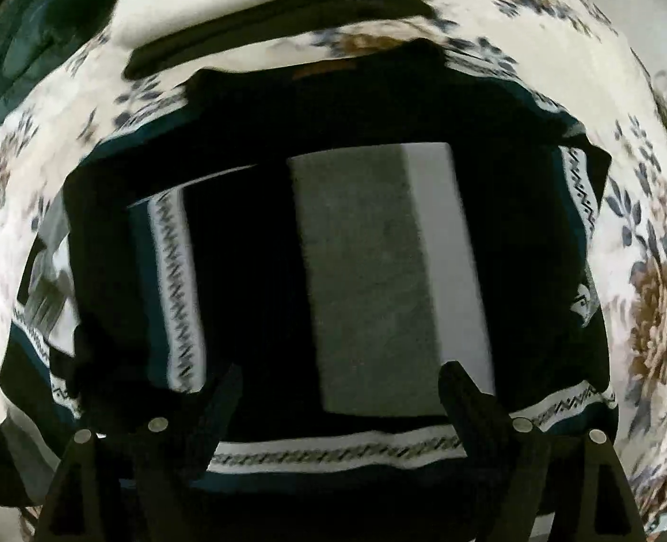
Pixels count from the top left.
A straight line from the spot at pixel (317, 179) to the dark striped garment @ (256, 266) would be 6.4 cm long.
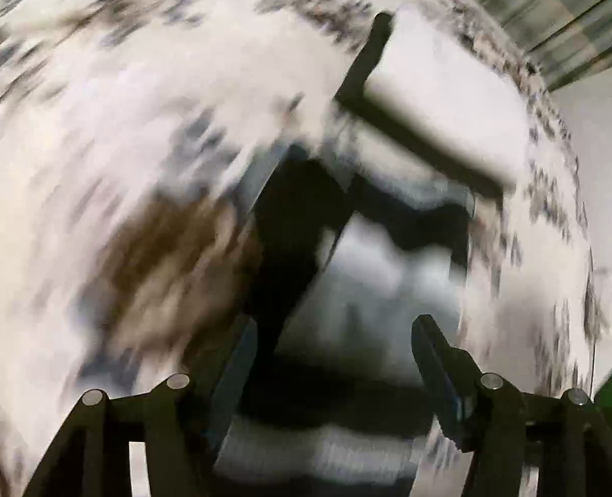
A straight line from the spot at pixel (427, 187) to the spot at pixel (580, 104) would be 128.8 cm long.
